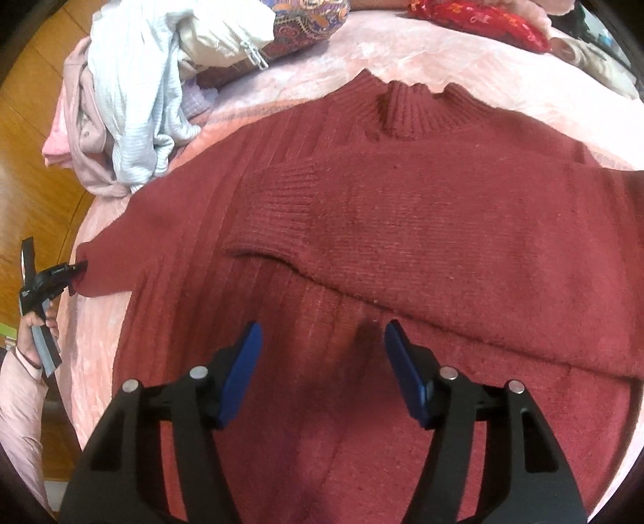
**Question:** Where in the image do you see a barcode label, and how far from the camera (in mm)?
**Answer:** can't see any barcode label

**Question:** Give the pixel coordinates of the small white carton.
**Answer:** small white carton not visible

